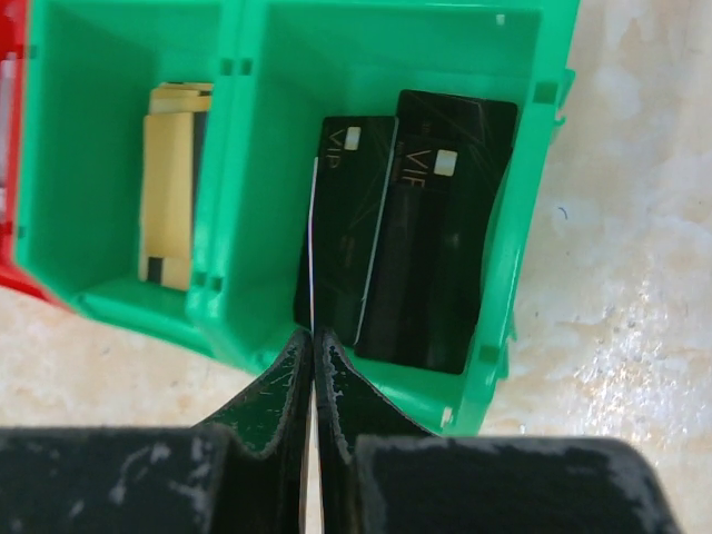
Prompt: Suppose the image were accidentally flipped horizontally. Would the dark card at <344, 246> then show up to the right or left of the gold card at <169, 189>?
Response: left

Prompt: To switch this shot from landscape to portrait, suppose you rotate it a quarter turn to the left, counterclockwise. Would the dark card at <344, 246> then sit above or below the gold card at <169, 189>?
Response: above

